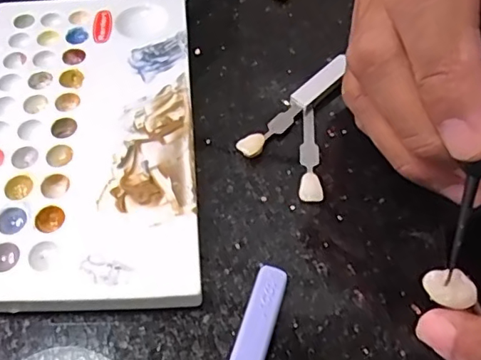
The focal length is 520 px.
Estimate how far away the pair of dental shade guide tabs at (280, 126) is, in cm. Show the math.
Opposite edges: (237, 150), (344, 55)
Physical size ≈ 5.7 cm
Size in pixels = √((344 - 237)² + (150 - 55)²) = 143 px
Distance from the camera = focal length · physical size / size in pixels = 520 · 5.7 / 143 = 20.7 cm
